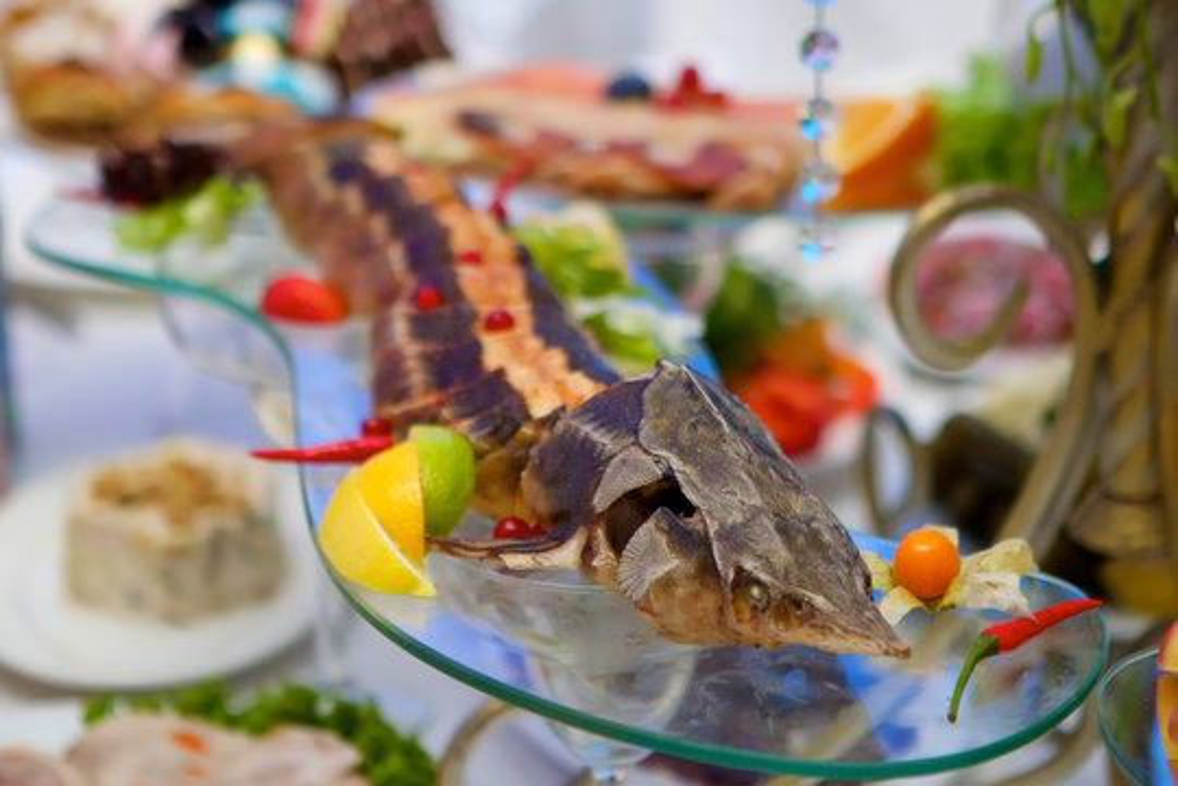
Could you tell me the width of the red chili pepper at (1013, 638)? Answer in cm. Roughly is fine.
It measures about 1 cm.
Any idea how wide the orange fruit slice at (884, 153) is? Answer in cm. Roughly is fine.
About 7 cm.
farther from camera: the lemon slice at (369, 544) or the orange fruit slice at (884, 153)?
The orange fruit slice is deeper.
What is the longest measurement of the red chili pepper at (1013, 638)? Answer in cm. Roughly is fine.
6 cm or so.
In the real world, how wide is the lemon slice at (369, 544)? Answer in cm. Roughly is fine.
roughly 4 cm
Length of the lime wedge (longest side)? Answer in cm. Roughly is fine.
4 cm.
